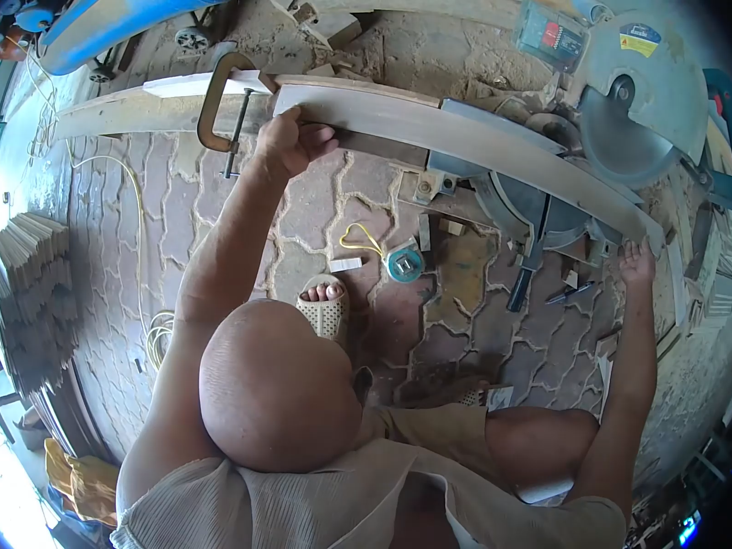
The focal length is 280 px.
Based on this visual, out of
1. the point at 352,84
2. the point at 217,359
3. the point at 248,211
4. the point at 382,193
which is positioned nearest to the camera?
the point at 217,359

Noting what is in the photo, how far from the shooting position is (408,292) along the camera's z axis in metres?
0.57

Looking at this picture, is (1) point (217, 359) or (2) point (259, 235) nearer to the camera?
(1) point (217, 359)

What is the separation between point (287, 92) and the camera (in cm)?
38.4

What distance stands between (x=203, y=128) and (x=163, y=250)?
0.42m

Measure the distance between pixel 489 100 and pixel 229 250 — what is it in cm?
48.9

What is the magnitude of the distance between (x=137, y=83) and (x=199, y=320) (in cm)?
86.7

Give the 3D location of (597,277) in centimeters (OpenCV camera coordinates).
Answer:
(58.8, 1.1, 53.3)

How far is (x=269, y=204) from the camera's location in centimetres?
34.8

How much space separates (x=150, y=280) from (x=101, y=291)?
0.33m

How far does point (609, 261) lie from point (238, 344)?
0.79 metres

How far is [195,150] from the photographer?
0.54 meters

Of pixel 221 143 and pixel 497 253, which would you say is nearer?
pixel 221 143

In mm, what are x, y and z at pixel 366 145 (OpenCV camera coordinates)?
(3, -202, 412)

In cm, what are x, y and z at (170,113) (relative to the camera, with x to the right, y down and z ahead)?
(-40.7, -34.2, 41.6)

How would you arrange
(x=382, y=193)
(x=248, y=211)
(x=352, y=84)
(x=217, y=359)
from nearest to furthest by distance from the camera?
(x=217, y=359) < (x=248, y=211) < (x=352, y=84) < (x=382, y=193)

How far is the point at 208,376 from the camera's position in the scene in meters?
0.17

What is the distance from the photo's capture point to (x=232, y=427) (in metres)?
0.15

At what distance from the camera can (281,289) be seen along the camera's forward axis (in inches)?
23.66

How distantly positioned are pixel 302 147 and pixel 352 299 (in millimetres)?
326

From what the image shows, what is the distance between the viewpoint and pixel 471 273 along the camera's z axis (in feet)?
1.83

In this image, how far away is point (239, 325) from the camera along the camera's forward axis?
18.6 cm

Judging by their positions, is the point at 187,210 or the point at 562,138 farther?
the point at 187,210
